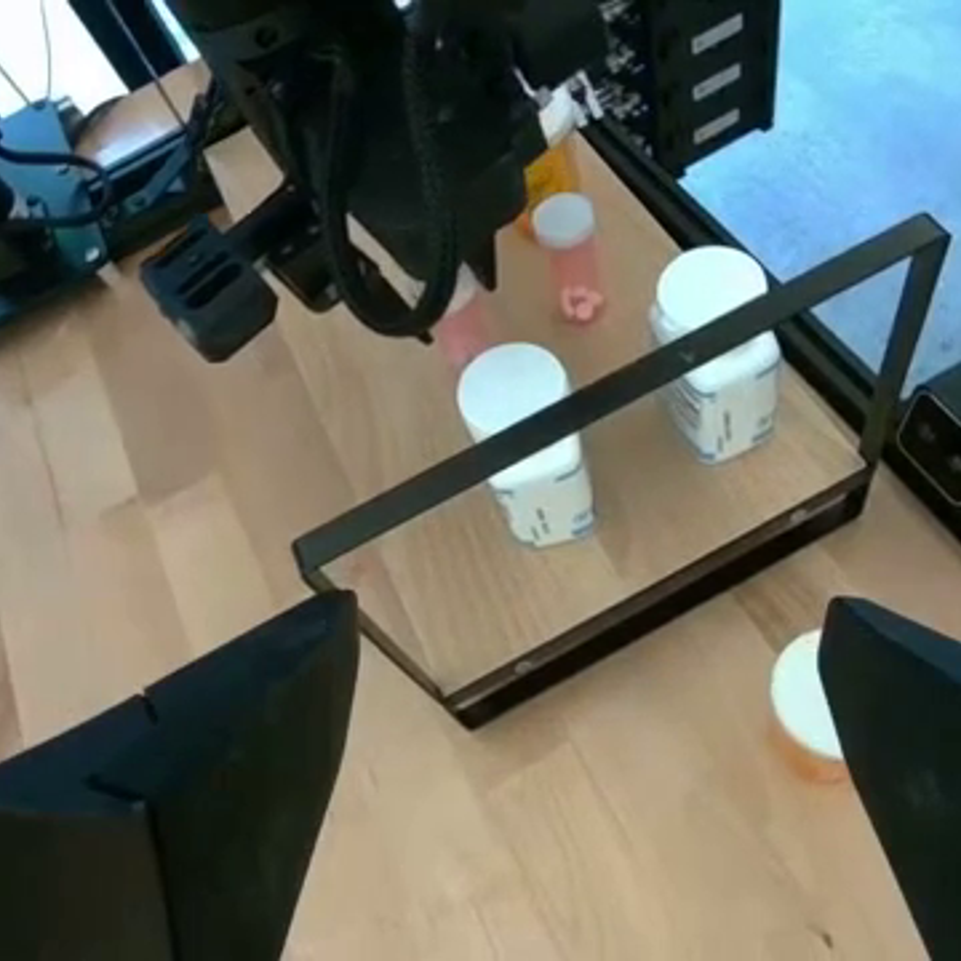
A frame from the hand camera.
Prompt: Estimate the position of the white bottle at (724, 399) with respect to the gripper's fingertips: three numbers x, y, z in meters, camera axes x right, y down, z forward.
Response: [0.069, -0.053, 0.216]

